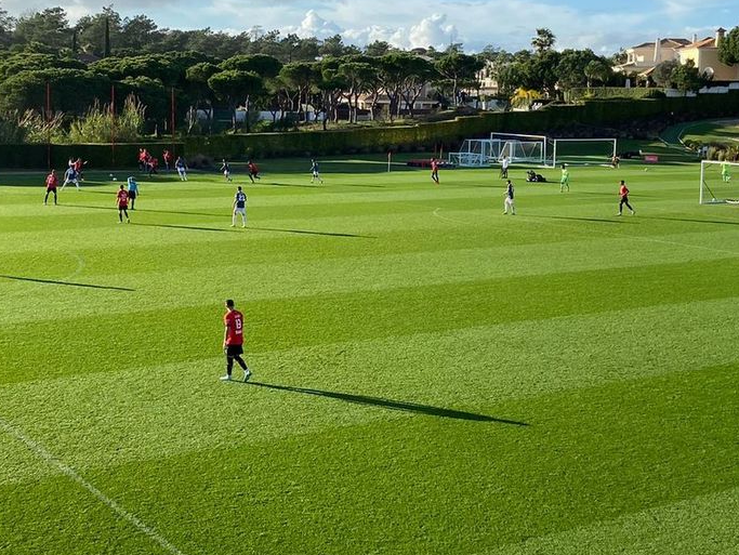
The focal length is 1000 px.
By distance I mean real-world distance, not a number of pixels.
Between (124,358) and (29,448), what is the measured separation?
465cm

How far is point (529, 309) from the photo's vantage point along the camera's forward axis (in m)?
23.3

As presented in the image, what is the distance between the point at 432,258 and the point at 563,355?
37.9ft

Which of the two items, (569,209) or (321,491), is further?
(569,209)

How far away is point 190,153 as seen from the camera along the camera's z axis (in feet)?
241

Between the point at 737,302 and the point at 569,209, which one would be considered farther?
the point at 569,209

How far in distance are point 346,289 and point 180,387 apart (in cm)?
916

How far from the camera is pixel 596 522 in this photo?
469 inches

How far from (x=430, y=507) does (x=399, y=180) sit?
50.5 meters

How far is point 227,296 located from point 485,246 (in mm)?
12067

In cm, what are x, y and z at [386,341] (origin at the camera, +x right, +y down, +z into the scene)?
(34, 128, 2012)

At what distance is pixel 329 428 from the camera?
48.6ft

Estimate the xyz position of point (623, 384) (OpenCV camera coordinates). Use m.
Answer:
(4.38, 1.85, 17.44)

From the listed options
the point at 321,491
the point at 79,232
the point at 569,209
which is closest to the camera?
the point at 321,491

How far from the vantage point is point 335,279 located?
86.9 ft

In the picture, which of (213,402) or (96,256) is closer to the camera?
(213,402)

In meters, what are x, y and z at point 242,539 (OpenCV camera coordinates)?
(-1.43, 2.96, 11.14)

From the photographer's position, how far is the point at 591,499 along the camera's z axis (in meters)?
12.6

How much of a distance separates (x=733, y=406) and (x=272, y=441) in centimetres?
758

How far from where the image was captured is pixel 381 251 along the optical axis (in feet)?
104

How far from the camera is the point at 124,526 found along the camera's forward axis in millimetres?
11385

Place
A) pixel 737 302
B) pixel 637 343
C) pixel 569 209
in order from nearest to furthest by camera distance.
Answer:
pixel 637 343
pixel 737 302
pixel 569 209

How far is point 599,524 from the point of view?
1186 centimetres
